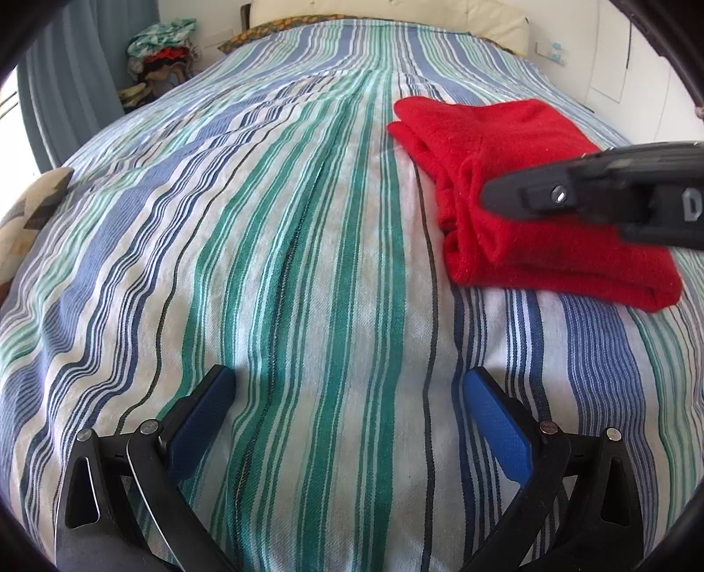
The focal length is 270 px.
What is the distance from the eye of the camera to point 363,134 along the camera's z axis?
0.183 metres

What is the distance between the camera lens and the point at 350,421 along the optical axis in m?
0.072

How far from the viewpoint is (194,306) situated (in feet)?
0.314

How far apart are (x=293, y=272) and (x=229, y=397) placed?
0.172ft

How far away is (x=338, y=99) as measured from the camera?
250mm

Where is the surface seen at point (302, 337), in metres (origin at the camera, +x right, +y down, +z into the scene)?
(-0.015, 0.015, 0.086)

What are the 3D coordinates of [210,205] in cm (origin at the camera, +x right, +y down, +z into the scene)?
(-7.8, -4.8, 13.2)

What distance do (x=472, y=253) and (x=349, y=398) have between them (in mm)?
70

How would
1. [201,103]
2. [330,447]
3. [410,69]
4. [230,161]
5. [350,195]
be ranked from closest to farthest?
[330,447]
[350,195]
[230,161]
[201,103]
[410,69]

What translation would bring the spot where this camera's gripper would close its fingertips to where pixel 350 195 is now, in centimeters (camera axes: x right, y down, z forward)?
(0.1, -8.3, 0.0)

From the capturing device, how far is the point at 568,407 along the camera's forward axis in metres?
0.073

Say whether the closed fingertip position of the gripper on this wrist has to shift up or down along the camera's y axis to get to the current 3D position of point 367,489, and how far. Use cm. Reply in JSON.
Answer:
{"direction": "down", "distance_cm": 2.1}

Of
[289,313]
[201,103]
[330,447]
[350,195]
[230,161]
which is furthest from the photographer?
[201,103]

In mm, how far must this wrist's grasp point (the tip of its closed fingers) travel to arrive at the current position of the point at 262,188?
104

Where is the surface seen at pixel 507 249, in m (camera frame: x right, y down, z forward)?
(0.057, -0.015, 0.085)

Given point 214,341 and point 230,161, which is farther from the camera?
point 230,161

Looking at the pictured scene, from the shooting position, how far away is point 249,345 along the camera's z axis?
0.087m

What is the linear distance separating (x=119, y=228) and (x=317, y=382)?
0.169 metres

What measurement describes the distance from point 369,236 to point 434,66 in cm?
90.3

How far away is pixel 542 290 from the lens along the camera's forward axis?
10.1 centimetres

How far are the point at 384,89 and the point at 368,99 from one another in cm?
6.7

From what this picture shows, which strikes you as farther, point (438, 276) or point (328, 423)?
point (438, 276)

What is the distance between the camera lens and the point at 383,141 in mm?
175

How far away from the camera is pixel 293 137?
18.2cm

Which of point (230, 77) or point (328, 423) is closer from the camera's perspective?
point (328, 423)

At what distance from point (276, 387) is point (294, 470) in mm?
27

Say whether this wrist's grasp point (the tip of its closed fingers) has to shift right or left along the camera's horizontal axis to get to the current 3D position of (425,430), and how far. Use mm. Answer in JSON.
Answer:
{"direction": "right", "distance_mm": 23}
